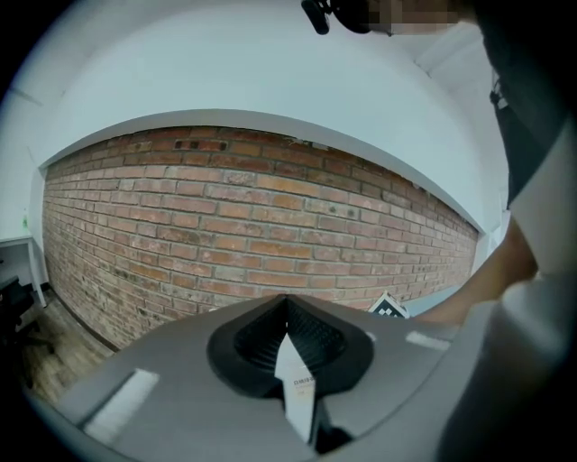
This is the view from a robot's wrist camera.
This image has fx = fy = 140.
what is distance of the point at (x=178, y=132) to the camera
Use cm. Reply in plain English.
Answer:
The depth of the point at (x=178, y=132) is 38.9cm.
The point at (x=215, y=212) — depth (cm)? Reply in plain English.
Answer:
The camera sees the point at (x=215, y=212) at a depth of 44.6cm.
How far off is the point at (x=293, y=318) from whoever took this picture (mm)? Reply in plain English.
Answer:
The distance between the lens and the point at (x=293, y=318) is 93mm.
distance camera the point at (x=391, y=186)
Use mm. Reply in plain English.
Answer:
The distance between the lens and the point at (x=391, y=186) is 552mm.
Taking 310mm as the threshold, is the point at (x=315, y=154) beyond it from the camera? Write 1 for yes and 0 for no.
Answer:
1
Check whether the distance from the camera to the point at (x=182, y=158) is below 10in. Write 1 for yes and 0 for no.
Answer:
0
